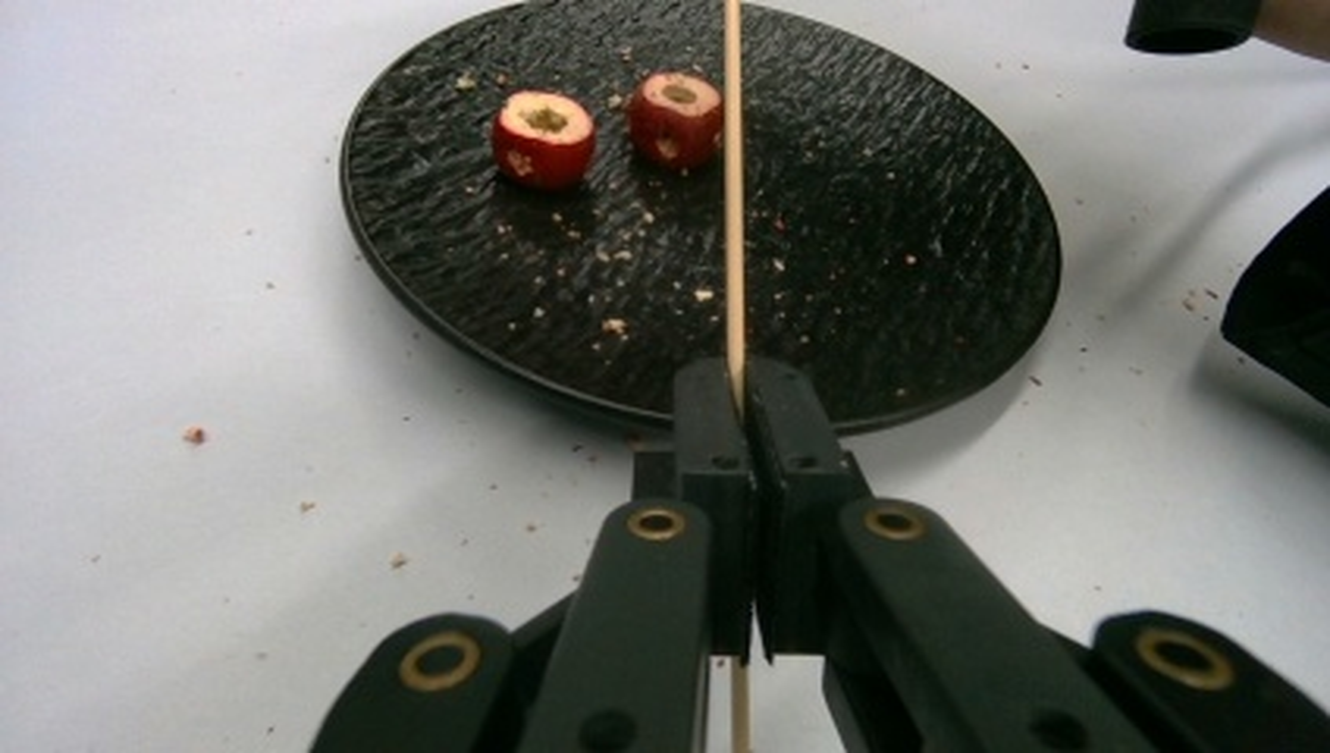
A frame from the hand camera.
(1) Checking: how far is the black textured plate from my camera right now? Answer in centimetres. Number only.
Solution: 20.9
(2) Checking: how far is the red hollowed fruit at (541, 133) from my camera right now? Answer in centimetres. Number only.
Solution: 18.9
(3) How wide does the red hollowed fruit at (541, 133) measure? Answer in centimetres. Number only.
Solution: 2.8
